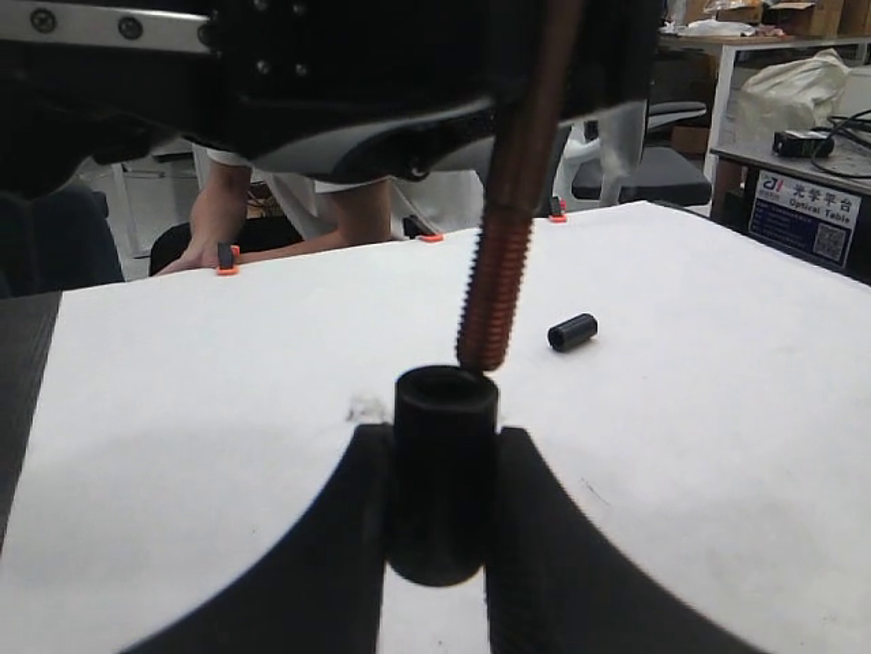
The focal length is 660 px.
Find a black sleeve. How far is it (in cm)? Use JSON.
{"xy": [447, 470], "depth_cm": 10.1}
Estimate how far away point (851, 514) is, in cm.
29.9
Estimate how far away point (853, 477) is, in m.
0.322
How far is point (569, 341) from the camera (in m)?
0.439
